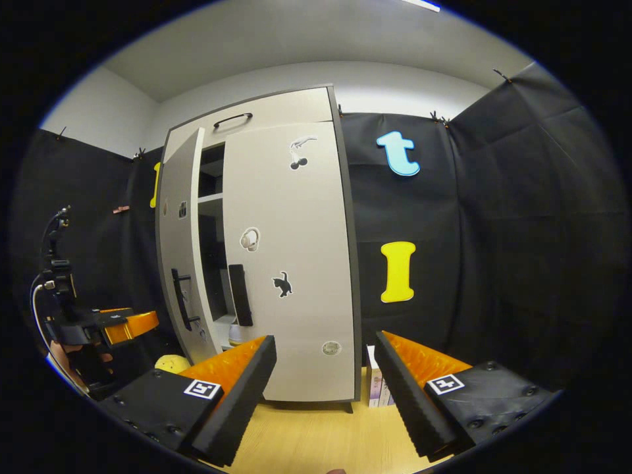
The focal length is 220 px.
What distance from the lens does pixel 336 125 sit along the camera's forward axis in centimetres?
42.3

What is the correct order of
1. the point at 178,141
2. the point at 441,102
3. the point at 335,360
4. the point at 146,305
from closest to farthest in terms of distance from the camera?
the point at 335,360, the point at 178,141, the point at 146,305, the point at 441,102

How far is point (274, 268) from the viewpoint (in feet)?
1.352

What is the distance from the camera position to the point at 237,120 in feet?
1.491

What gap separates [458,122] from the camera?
0.772 meters

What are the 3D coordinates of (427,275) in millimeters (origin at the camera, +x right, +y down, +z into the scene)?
(535, 207, 897)

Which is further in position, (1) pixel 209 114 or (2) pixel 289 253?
(1) pixel 209 114

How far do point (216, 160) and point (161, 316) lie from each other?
948mm

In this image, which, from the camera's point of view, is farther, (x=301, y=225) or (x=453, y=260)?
(x=453, y=260)

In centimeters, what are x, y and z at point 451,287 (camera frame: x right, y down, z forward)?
(68.3, 28.4, 88.0)

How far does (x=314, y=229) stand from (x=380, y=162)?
0.715 meters

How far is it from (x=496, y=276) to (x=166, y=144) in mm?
1313

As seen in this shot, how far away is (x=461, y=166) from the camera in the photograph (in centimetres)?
83.6

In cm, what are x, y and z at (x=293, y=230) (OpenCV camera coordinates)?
(-4.5, -1.6, 41.3)

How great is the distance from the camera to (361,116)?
3.147 feet

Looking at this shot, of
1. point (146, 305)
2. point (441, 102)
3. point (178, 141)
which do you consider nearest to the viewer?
point (178, 141)

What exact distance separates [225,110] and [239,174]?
275 mm

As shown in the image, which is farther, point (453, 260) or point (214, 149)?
point (453, 260)

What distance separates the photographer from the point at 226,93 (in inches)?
39.90

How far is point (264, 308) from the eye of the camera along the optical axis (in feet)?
1.348

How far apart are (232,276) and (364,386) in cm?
63.1

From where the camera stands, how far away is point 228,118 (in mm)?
446

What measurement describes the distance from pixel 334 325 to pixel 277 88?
4.815 feet
